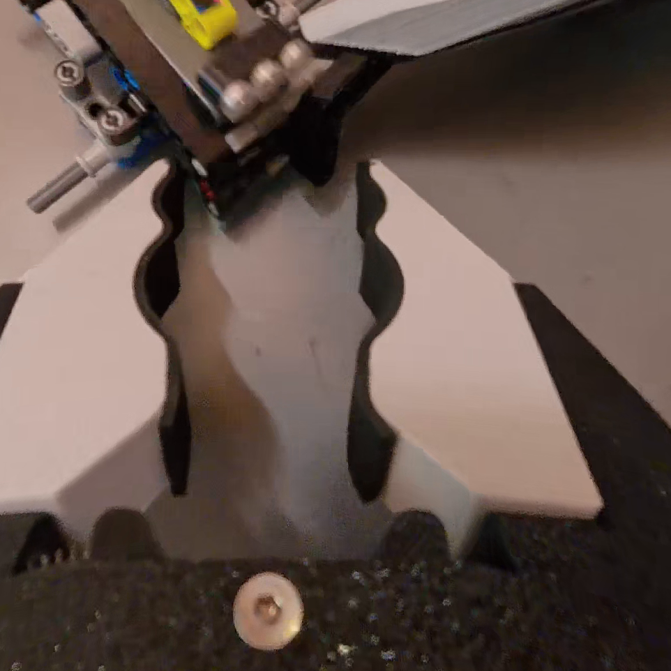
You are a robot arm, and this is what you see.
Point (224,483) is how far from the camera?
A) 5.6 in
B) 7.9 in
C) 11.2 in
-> A) 5.6 in
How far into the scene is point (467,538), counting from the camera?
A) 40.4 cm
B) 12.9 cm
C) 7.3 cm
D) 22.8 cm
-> C) 7.3 cm
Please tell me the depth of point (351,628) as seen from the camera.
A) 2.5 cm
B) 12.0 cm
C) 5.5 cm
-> C) 5.5 cm
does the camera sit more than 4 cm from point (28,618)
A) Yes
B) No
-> A) Yes
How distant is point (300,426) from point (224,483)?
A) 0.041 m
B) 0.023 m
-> B) 0.023 m
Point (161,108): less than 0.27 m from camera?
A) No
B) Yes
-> B) Yes
